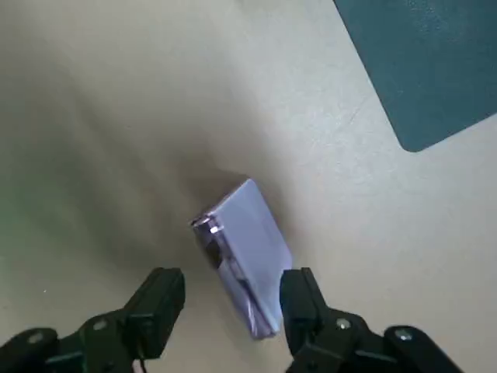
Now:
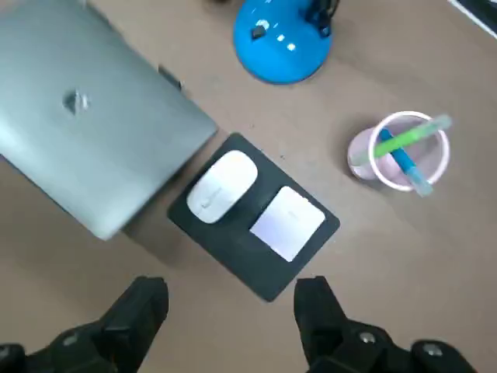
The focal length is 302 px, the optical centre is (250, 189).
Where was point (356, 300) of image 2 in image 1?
out of view
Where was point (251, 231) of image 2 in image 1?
out of view
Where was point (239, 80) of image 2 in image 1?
out of view
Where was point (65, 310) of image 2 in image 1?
[40, 53]
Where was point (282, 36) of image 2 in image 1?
out of view
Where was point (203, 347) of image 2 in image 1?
[276, 199]
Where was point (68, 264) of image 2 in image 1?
out of view
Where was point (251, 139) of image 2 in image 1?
out of view
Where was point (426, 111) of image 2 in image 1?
out of view
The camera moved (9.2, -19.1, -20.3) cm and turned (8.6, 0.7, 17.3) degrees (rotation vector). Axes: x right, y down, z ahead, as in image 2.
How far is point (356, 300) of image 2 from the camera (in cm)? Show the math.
Same point in image 1: out of view, so can't triangulate
Estimated depth ≈ 42.0 cm
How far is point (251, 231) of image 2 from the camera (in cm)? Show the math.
Same point in image 1: out of view, so can't triangulate
Estimated depth ≈ 41.4 cm
